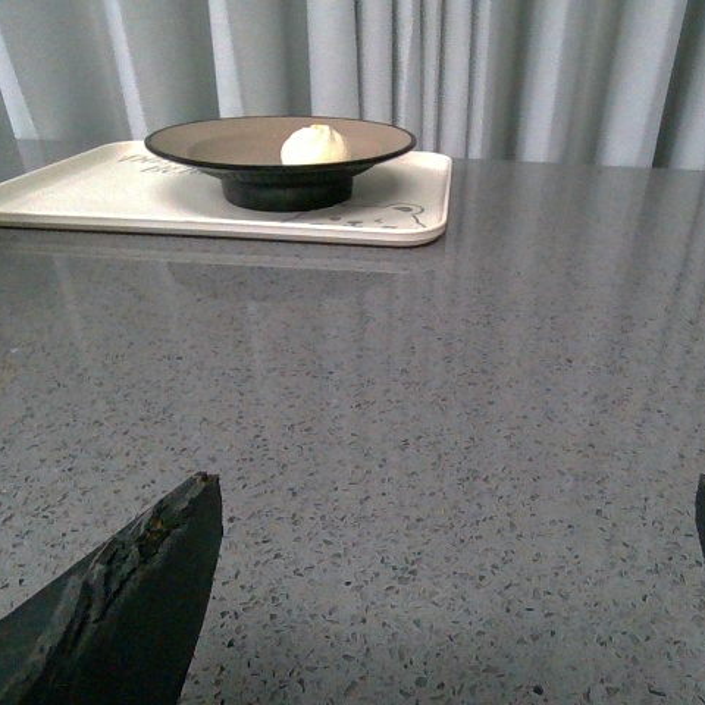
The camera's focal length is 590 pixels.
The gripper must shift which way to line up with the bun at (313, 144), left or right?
left
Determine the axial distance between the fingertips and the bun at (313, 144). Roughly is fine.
~42 centimeters
